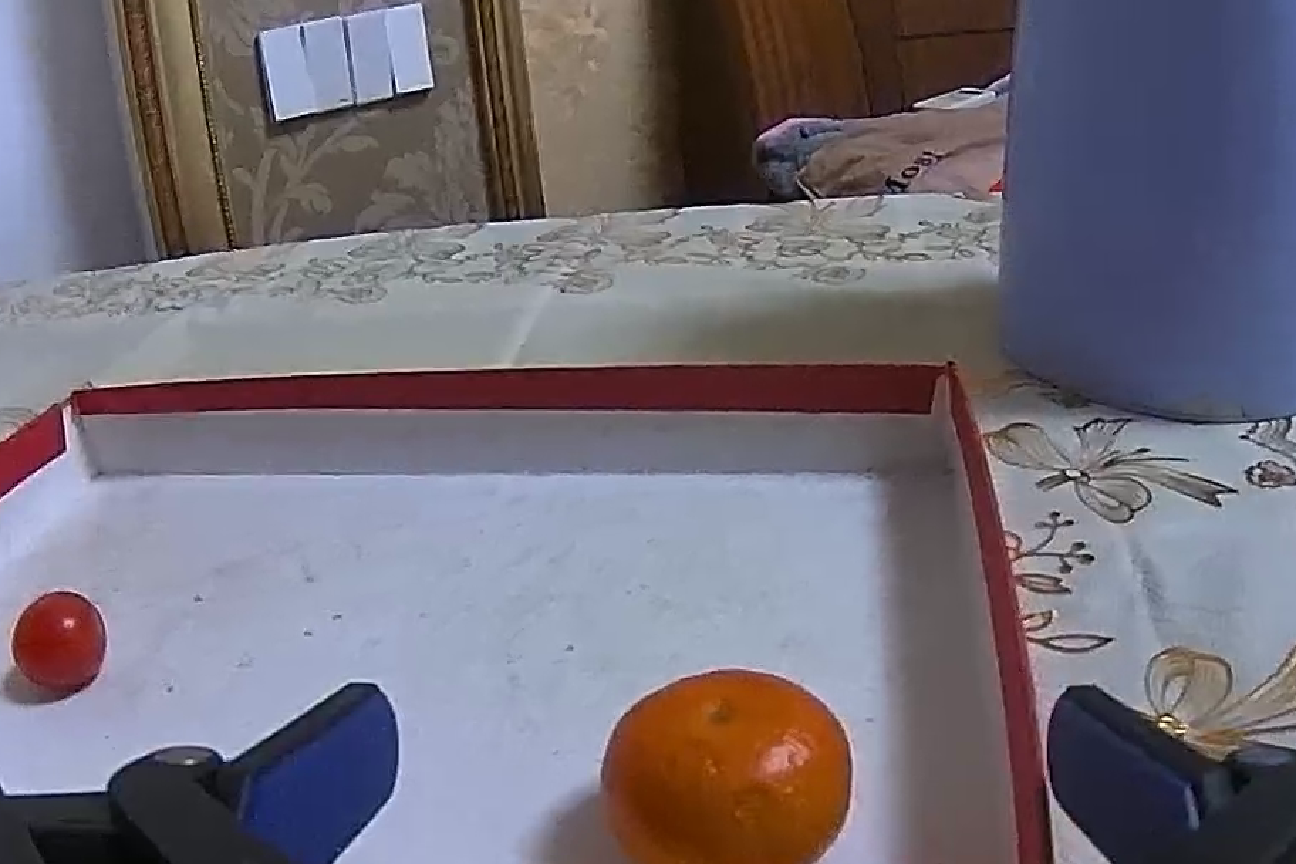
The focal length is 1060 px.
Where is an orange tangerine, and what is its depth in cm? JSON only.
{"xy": [728, 782], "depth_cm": 16.9}
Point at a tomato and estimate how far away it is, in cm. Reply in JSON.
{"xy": [58, 638], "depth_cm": 23.3}
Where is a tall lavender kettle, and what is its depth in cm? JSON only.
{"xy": [1194, 93], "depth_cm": 30.7}
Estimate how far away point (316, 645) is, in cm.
25.6
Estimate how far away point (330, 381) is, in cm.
33.0
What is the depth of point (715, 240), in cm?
55.7
